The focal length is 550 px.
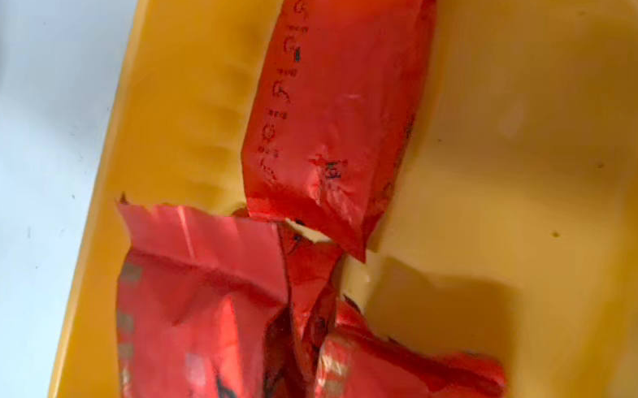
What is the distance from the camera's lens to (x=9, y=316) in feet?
1.071

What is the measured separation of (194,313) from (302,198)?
0.107 metres

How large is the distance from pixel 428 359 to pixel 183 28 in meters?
0.132

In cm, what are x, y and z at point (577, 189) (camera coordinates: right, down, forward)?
(7.5, -0.3, 17.6)

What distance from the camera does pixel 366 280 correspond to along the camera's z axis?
20.6cm

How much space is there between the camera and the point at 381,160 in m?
0.185

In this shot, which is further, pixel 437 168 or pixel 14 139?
pixel 14 139

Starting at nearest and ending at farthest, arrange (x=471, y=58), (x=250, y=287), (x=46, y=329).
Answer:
1. (x=250, y=287)
2. (x=471, y=58)
3. (x=46, y=329)

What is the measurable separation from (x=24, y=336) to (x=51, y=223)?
70 millimetres

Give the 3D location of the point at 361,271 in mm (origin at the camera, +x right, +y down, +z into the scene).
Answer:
(14, 25, 207)

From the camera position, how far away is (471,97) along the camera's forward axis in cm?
19.2

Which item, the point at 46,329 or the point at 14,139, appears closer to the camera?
the point at 46,329

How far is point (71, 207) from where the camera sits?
29.8cm

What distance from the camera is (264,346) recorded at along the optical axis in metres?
0.091

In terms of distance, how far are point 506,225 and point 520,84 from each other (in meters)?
0.042

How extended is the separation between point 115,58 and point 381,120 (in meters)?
0.173

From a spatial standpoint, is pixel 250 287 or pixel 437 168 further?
pixel 437 168

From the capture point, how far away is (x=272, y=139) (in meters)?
0.200

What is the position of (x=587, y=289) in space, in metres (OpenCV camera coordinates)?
(0.076, 0.024, 0.174)

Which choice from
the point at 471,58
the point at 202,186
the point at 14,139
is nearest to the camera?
the point at 471,58

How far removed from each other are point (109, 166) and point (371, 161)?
90mm

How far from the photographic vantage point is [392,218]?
0.202 m

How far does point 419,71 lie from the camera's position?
7.35 inches
